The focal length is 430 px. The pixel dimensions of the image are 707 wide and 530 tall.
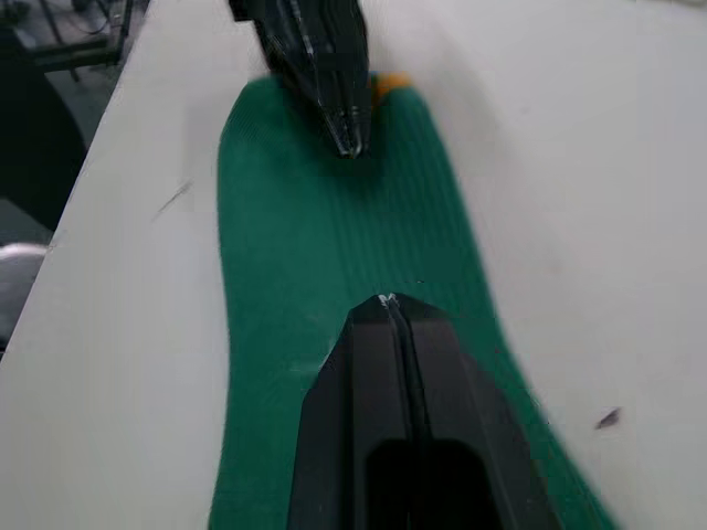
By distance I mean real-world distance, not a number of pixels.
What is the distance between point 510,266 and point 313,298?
6.0 centimetres

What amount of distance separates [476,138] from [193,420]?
133 mm

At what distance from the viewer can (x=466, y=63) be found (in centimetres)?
19.6

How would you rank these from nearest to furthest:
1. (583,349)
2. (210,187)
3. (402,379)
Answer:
1. (402,379)
2. (583,349)
3. (210,187)

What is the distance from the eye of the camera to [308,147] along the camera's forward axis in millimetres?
153

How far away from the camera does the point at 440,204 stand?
136 millimetres

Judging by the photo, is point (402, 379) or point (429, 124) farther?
point (429, 124)

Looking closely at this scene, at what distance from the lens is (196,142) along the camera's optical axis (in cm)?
17.6

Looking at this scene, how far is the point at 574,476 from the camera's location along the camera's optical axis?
97 mm

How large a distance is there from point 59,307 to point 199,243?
4.9 centimetres

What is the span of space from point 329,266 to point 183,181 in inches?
3.02

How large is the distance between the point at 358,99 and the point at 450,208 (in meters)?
0.043

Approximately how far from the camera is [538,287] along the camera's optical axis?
125mm

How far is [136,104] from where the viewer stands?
0.199m

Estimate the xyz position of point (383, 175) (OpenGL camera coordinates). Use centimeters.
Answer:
(1.0, 2.9, -14.3)

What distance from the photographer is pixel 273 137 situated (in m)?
0.157

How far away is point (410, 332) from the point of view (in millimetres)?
73

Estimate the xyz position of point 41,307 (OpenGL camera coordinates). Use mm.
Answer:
(-101, -15, -138)

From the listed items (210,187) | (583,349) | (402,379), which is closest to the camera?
(402,379)

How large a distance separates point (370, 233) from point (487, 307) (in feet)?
0.130

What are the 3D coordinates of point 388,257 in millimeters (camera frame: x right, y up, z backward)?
(10, 1, -125)

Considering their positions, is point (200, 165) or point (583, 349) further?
point (200, 165)
